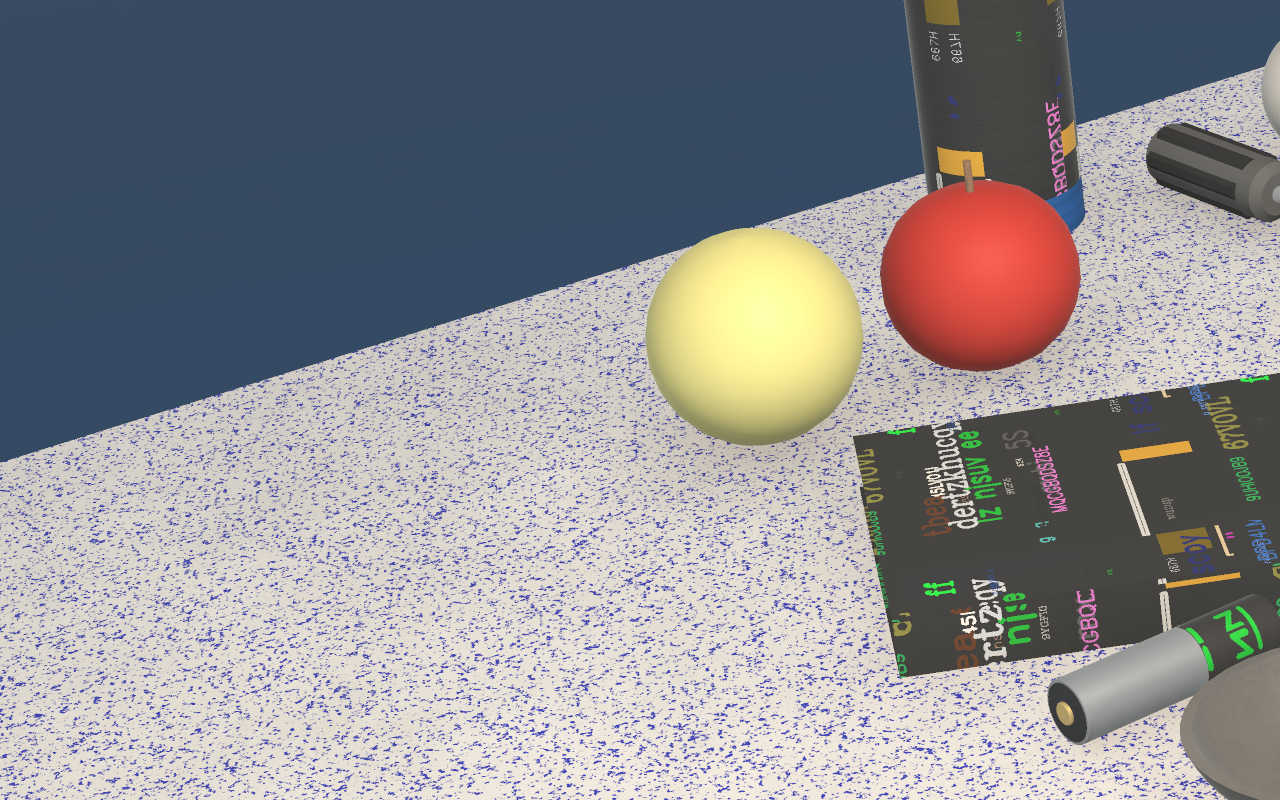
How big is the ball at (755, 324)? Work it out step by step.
Physical span: about 6.6 cm
Endpoints: (755, 228), (755, 445)
Span in the image = 445 - 228 = 217 px
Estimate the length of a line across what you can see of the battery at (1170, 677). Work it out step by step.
Physical span: about 1.8 cm
Endpoints: (1152, 637), (1180, 700)
Span in the image = sqrt((1180 - 1152)^2 + (700 - 637)^2) = 69 px
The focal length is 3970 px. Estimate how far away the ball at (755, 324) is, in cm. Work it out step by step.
Depth = focal length * physical span / span in the image = 3970 * 6.6 / 217 = 120.7 cm
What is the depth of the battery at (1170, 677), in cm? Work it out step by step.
Depth = focal length * physical span / span in the image = 3970 * 1.8 / 69 = 103.6 cm
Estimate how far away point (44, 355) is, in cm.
380.9
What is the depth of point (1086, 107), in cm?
400.7
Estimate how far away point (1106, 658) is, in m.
1.033
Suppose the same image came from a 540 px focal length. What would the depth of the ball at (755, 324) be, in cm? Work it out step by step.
Depth = focal length * physical span / span in the image = 540 * 6.6 / 217 = 16.4 cm
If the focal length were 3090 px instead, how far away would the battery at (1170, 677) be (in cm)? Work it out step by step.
Depth = focal length * physical span / span in the image = 3090 * 1.8 / 69 = 80.6 cm
